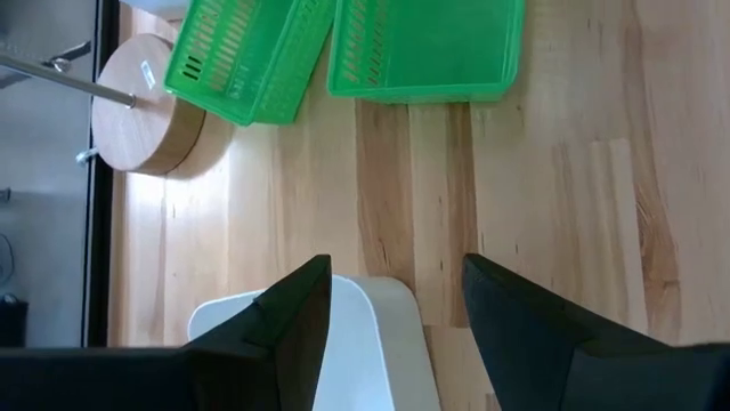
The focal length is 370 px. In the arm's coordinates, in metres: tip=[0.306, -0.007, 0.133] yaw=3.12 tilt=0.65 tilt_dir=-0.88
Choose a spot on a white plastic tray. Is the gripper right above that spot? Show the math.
White plastic tray: pixel (366, 378)
Where the gripper would land: (487, 263)
Offset right in the image ≈ -0.090 m
Offset up in the image ≈ -0.085 m
Image right, in the arm's axes = (cos(yaw), sin(yaw)) = (cos(3.12), sin(3.12)) = (-1.000, 0.022)
Image up, in the arm's axes = (-sin(yaw), cos(yaw)) = (-0.022, -1.000)
Move = offset right * image right + offset up * image up = -0.090 * (-1.000, 0.022) + (-0.085) * (-0.022, -1.000) = (0.092, 0.083) m
New position = tip + move = (0.306, -0.007) + (0.092, 0.083) = (0.398, 0.076) m
Distance to move = sqrt(0.092^2 + 0.083^2) = 0.124 m
Lined up (within 0.02 m)? 0.124 >= 0.02, so no
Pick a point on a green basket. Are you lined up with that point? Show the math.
Green basket: pixel (249, 43)
Where the gripper would land: (487, 263)
Offset right in the image ≈ -0.205 m
Offset up in the image ≈ 0.205 m
Image right, in the arm's axes = (cos(yaw), sin(yaw)) = (cos(3.12), sin(3.12)) = (-1.000, 0.022)
Image up, in the arm's axes = (-sin(yaw), cos(yaw)) = (-0.022, -1.000)
Move = offset right * image right + offset up * image up = -0.205 * (-1.000, 0.022) + 0.205 * (-0.022, -1.000) = (0.200, -0.210) m
New position = tip + move = (0.306, -0.007) + (0.200, -0.210) = (0.506, -0.217) m
Distance to move = sqrt(0.200^2 + (-0.210)^2) = 0.290 m
Lined up (within 0.02 m)? 0.290 >= 0.02, so no
